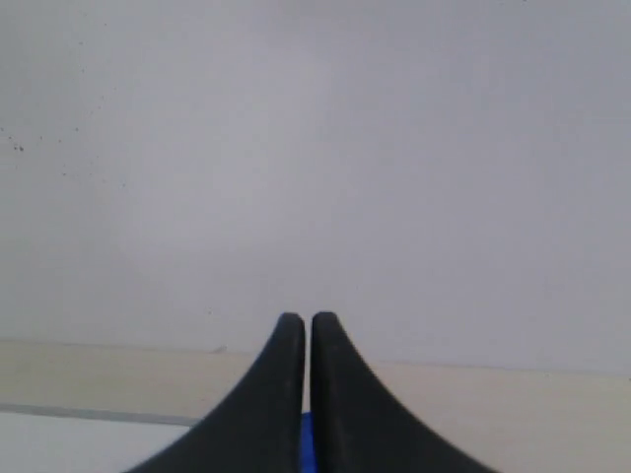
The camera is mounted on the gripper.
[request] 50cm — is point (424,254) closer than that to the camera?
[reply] no
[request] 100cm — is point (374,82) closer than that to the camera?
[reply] yes
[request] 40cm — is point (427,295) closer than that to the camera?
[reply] no
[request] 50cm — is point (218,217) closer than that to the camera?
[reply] no
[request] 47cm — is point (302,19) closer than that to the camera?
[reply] no
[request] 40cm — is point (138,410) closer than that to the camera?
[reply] no
